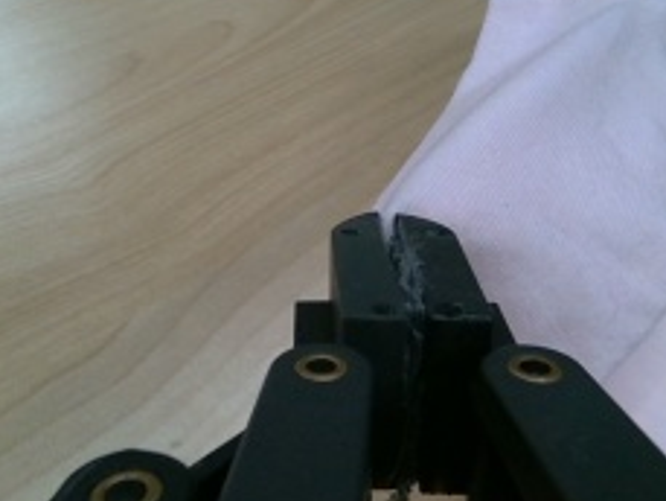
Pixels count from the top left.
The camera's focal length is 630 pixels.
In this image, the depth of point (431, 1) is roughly 29 centimetres.
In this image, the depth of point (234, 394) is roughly 16 centimetres.
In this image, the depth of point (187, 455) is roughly 15 centimetres.
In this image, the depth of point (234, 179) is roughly 20 centimetres.
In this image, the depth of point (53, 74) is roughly 22 centimetres.
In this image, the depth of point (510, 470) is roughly 7 centimetres.
